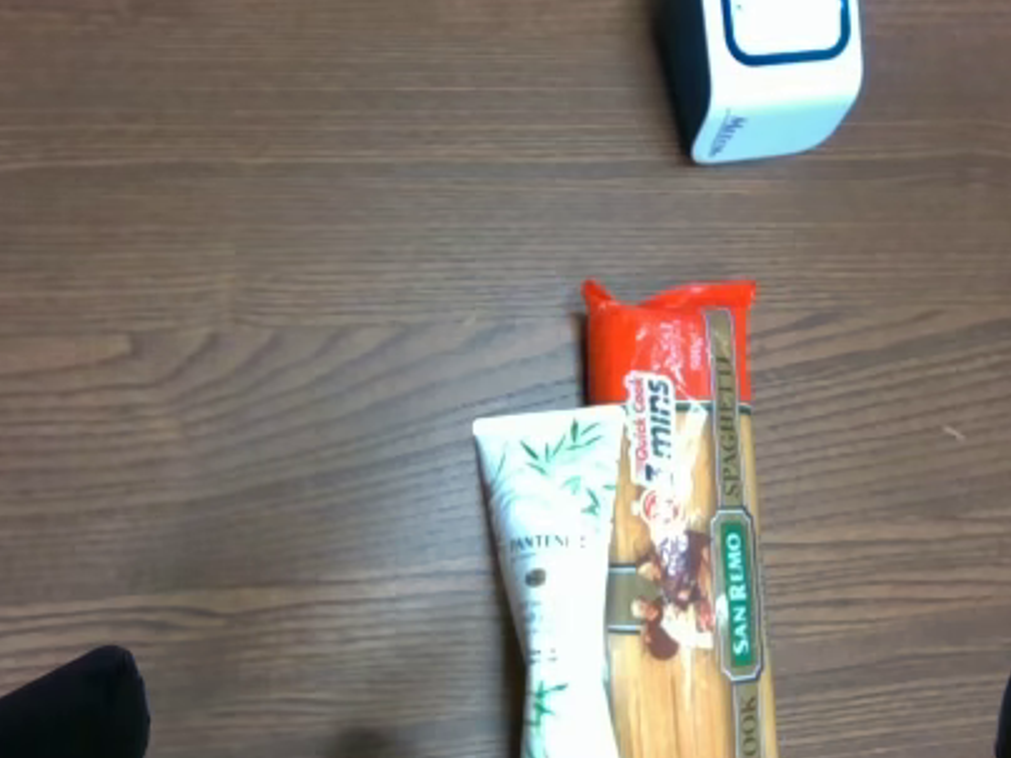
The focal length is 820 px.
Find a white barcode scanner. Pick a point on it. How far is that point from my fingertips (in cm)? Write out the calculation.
Where the fingertips would meet: pixel (550, 694), depth ≈ 9.5 cm
White barcode scanner: pixel (759, 31), depth ≈ 41.3 cm
Ahead = object depth − fingertip depth = 41.3 − 9.5 = 31.8 cm
Right of the fingertips ≈ 10.4 cm
Down from the fingertips ≈ -22.6 cm
Total distance = √(ahead² + right² + down²) = √(31.8² + 10.4² + (-22.6)²) = 40.4 cm
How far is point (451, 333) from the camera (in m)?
0.421
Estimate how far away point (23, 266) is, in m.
0.387
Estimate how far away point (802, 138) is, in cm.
46.4
